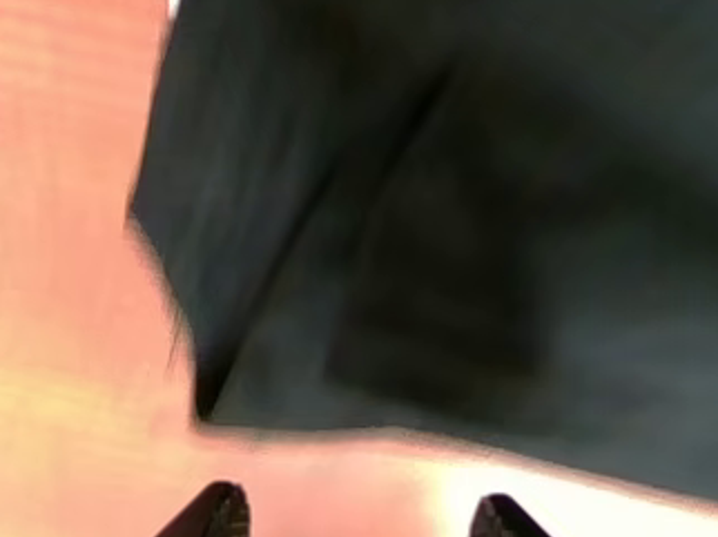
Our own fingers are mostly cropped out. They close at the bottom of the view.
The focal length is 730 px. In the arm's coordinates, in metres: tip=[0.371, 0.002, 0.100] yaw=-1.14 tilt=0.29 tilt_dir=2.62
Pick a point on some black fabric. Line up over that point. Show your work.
Black fabric: at (607, 192)
Spot straight below the gripper: (461, 162)
Offset right in the picture ≈ 0.035 m
Offset up in the picture ≈ -0.003 m
Picture right, in the arm's axes = (cos(yaw), sin(yaw)) = (cos(-1.14), sin(-1.14)) = (0.418, -0.909)
Picture up, in the arm's axes = (-sin(yaw), cos(yaw)) = (0.909, 0.418)
Move = offset right × picture right + offset up × picture up = 0.035 × (0.418, -0.909) + (-0.003) × (0.909, 0.418) = (0.012, -0.033) m
Goal = tip + move = (0.371, 0.002) + (0.012, -0.033) = (0.383, -0.031) m
Length of the move = √(0.012² + (-0.033)²) = 0.035 m
Already lined up (within 0.02 m)? 0.035 ≥ 0.02, so no
